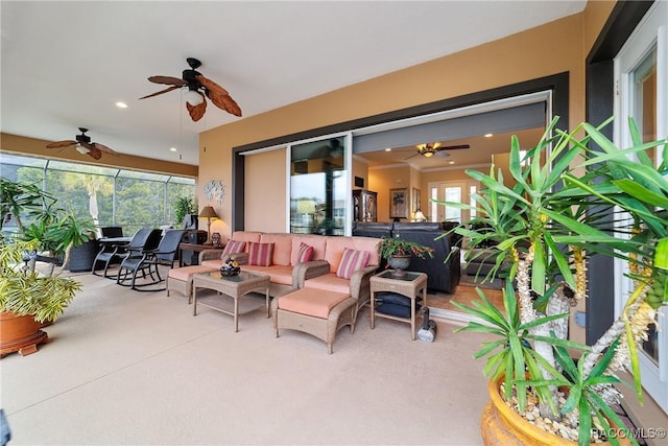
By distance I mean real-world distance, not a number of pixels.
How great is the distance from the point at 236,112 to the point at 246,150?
1949mm

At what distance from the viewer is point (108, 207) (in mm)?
8305

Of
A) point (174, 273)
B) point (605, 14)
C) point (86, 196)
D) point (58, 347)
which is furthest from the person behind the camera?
point (86, 196)

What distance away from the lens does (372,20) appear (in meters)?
2.65

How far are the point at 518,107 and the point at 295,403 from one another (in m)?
3.68

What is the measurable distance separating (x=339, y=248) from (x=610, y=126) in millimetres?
2844

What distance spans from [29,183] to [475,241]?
397 cm

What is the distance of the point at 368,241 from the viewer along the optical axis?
11.2 feet

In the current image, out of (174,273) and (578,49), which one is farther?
(174,273)

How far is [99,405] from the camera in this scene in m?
1.64

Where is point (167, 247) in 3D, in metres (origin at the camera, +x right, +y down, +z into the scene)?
(-2.90, 0.42, 4.64)

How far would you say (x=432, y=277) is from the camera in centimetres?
383

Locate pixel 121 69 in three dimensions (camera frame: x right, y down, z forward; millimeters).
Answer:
(-2850, -2059, 3580)

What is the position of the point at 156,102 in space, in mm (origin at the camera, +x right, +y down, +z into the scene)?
(-3106, -2095, 4656)

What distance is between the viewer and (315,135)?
171 inches

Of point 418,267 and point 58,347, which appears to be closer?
point 58,347

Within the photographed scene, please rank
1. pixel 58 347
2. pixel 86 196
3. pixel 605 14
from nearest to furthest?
pixel 605 14 → pixel 58 347 → pixel 86 196

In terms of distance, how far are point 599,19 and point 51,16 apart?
4887 millimetres

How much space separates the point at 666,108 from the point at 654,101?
250mm

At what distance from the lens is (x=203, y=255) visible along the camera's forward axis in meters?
4.36

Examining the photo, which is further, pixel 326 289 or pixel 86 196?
pixel 86 196

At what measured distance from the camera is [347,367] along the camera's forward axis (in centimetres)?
210

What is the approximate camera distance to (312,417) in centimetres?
156
